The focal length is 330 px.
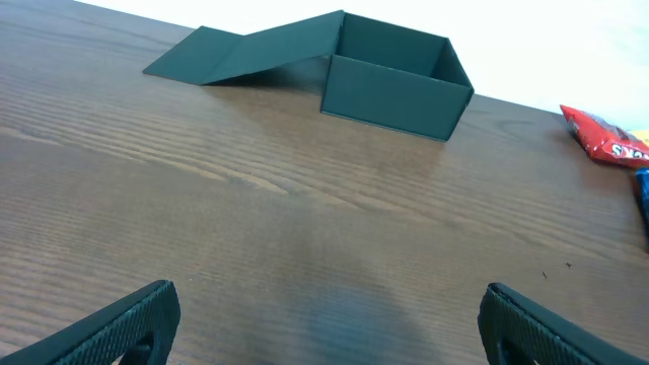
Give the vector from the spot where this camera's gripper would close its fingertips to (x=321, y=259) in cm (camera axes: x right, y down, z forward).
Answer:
(-0.4, 3.0, 18.2)

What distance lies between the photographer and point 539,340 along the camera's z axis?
2.70 inches

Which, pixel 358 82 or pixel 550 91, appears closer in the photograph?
pixel 358 82

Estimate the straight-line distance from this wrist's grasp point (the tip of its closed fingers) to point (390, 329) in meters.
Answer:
0.174

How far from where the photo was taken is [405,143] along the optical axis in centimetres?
43.2

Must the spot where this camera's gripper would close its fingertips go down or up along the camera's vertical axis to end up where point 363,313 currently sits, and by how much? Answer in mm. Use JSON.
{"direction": "down", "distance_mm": 65}

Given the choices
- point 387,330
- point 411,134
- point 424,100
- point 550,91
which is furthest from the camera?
point 550,91

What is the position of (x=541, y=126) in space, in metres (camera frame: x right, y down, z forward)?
(0.364, -0.097, 0.557)

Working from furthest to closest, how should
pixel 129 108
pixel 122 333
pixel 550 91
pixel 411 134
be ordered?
1. pixel 550 91
2. pixel 411 134
3. pixel 129 108
4. pixel 122 333

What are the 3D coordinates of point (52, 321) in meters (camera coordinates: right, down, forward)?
(-0.172, 0.087, 0.204)

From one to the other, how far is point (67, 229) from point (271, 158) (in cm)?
18.6

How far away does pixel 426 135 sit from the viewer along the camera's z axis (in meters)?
0.452

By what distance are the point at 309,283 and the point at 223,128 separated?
215 millimetres

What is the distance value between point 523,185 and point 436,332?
0.262 m

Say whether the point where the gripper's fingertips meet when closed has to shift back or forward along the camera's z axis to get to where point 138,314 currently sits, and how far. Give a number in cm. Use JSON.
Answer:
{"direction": "back", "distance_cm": 1.8}

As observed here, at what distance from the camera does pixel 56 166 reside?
0.293 metres

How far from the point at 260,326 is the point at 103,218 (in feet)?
0.512

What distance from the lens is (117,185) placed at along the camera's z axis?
0.291 metres

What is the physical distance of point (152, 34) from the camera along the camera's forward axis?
0.523 metres

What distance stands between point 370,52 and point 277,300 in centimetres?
45.5

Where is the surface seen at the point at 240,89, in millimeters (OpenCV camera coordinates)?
(-119, -128, 451)

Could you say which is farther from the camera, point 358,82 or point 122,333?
point 358,82

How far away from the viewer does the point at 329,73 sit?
409 millimetres

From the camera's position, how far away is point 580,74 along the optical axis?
585 mm

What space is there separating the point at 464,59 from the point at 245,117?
0.415 meters

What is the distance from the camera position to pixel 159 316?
87mm

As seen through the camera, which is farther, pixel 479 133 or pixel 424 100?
pixel 479 133
